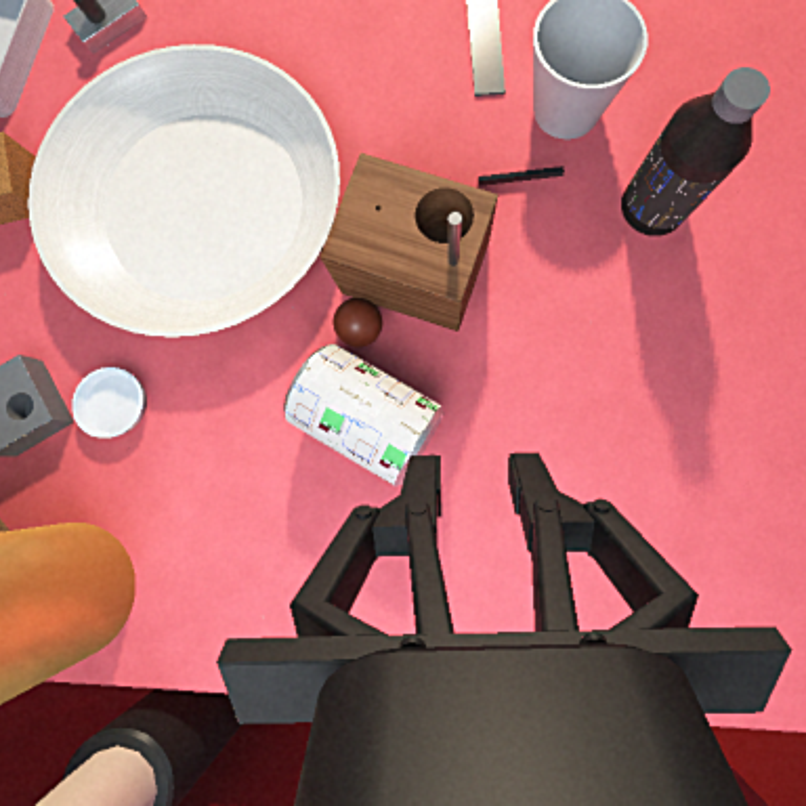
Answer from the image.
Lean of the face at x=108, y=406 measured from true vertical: 90°
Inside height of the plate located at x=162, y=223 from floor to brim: 34mm
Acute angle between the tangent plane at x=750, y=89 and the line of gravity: 90°
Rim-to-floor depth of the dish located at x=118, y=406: 10mm
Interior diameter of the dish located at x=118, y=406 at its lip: 58mm
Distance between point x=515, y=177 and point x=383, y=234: 162mm
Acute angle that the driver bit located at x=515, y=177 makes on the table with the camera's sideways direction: 6°
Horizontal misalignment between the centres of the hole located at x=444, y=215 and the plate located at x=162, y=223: 235mm
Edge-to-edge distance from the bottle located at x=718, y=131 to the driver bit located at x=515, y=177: 58mm
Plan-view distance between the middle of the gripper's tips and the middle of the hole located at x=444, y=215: 192mm
